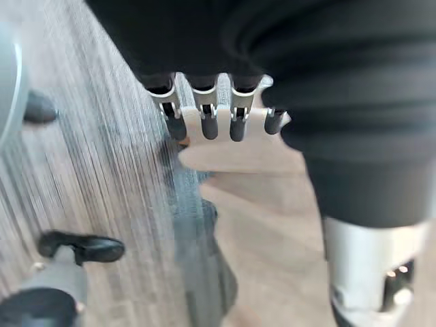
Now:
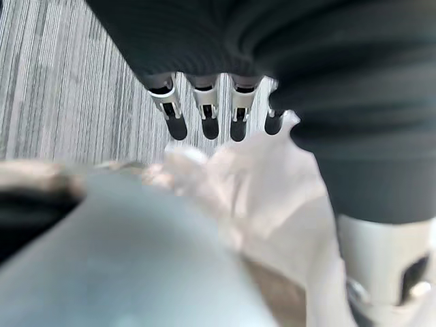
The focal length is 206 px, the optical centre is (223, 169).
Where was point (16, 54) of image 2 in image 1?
out of view
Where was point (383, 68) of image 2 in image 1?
on the gripper
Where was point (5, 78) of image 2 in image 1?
out of view
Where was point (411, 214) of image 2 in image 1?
on the gripper
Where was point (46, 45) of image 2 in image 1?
out of view
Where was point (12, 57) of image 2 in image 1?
out of view
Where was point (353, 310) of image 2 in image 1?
on the gripper
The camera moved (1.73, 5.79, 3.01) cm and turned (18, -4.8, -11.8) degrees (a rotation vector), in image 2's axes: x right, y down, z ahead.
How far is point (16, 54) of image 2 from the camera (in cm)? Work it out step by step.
In image 1: out of view, so can't triangulate
Estimated depth ≈ 46.3 cm
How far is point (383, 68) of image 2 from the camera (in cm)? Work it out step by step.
In image 1: it moves with the camera, so can't triangulate
Estimated depth ≈ 4.5 cm
